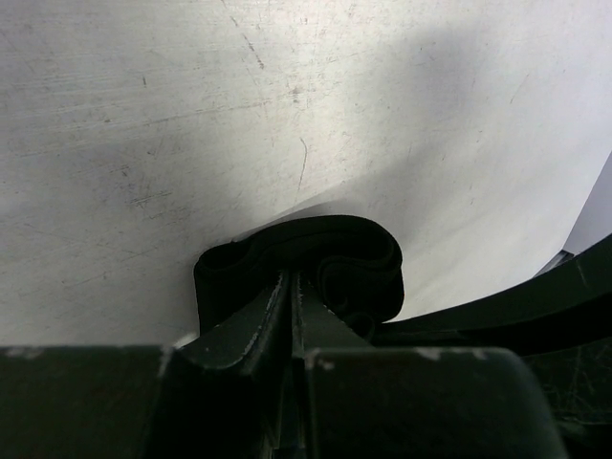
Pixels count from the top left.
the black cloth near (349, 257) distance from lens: 15 cm
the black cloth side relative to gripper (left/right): right
